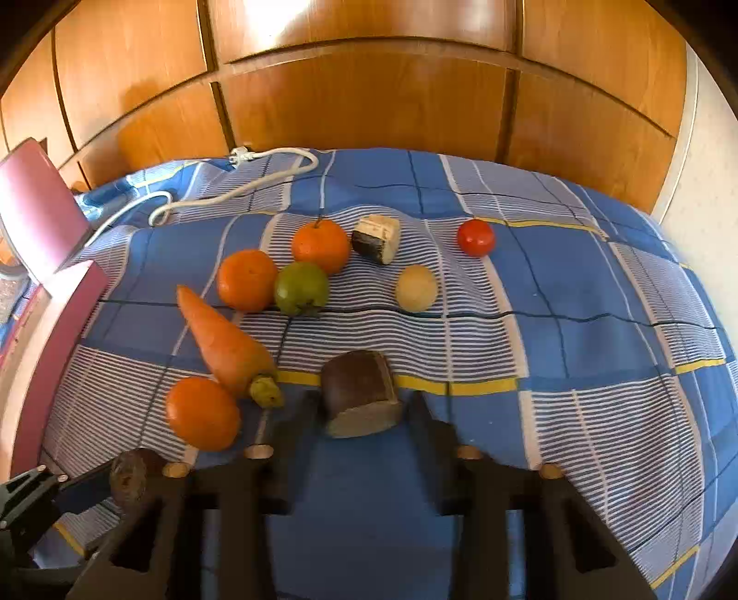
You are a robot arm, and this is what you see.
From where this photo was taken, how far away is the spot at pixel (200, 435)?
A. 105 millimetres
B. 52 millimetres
A.
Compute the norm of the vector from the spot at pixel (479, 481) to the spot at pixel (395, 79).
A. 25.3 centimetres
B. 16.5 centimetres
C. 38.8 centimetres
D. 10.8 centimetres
C.
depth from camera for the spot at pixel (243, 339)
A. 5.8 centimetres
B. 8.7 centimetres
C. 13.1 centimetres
C.
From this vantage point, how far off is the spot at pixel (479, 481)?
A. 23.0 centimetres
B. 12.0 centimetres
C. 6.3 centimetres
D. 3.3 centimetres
C.
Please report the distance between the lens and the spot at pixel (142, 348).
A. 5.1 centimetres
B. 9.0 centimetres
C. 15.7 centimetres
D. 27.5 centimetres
C.
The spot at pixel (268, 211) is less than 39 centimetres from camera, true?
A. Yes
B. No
A.
